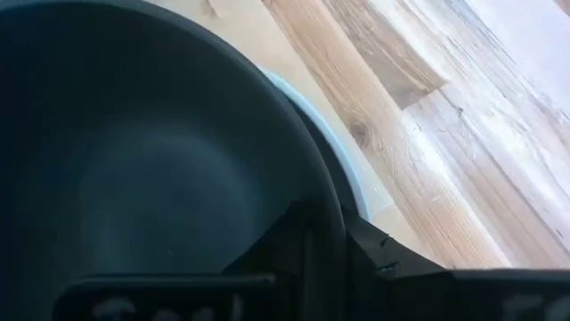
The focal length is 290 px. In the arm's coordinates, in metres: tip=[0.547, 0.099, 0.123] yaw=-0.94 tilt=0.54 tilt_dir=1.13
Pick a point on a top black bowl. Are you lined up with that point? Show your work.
Top black bowl: pixel (134, 178)
Spot straight below the gripper: (343, 202)
Gap right in the image ≈ -0.094 m
Gap up in the image ≈ 0.013 m
Image right, in the arm's axes = (cos(yaw), sin(yaw)) = (cos(-0.94), sin(-0.94)) = (0.590, -0.808)
Image up, in the arm's axes = (-sin(yaw), cos(yaw)) = (0.808, 0.590)
Move = gap right × image right + gap up × image up = -0.094 × (0.590, -0.808) + 0.013 × (0.808, 0.590) = (-0.045, 0.084) m
New position = tip + move = (0.547, 0.099) + (-0.045, 0.084) = (0.502, 0.183) m
Length of the move = √((-0.045)² + 0.084²) = 0.095 m
Lined up (within 0.02 m)? 0.095 ≥ 0.02, so no
